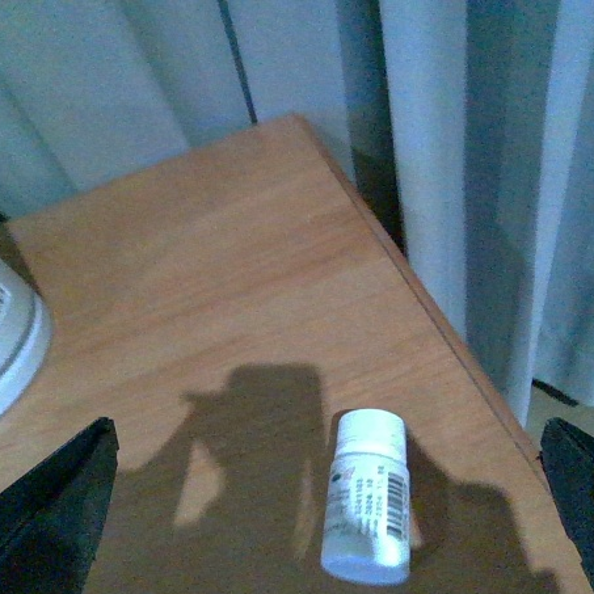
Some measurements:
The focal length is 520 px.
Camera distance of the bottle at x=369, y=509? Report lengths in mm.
176 millimeters.
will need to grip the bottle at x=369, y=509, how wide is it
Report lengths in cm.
2.9 centimeters or so.
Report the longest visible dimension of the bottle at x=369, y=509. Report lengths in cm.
Around 6.2 centimeters, longest side.
